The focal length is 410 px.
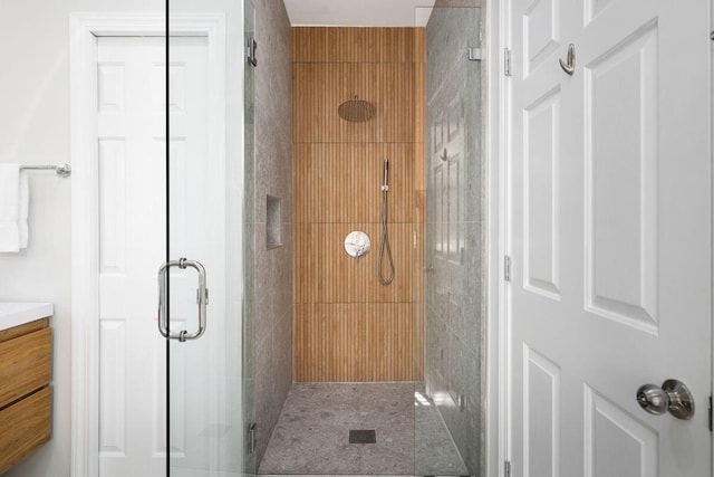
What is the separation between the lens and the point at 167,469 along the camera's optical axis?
120 centimetres

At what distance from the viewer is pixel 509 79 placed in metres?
1.50

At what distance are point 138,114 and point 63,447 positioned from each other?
160 cm

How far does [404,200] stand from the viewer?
10.1 ft

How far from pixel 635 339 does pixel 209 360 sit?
1.17 m

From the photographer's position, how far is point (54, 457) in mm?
1911

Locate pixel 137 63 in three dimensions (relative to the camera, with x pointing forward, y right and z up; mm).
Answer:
(1963, -1048, 837)

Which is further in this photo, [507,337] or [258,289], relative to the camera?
[258,289]

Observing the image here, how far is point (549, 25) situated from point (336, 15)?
1.93 metres

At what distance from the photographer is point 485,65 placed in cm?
159

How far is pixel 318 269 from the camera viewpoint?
3.05 m

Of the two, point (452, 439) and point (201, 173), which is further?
point (452, 439)

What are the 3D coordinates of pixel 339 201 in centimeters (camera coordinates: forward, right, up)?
(303, -13, 27)

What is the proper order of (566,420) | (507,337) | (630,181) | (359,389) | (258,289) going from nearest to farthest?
(630,181)
(566,420)
(507,337)
(258,289)
(359,389)

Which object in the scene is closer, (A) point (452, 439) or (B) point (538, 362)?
(B) point (538, 362)

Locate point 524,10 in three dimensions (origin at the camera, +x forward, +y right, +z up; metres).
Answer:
(1.39, 0.57, 0.77)

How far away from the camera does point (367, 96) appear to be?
9.88ft

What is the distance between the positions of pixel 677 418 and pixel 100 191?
2234 mm

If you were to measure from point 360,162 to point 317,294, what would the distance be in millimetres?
1027

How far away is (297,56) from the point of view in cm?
299

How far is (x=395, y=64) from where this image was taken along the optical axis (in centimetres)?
300

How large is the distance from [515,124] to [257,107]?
40.7 inches

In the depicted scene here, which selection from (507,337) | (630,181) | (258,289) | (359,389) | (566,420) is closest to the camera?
(630,181)
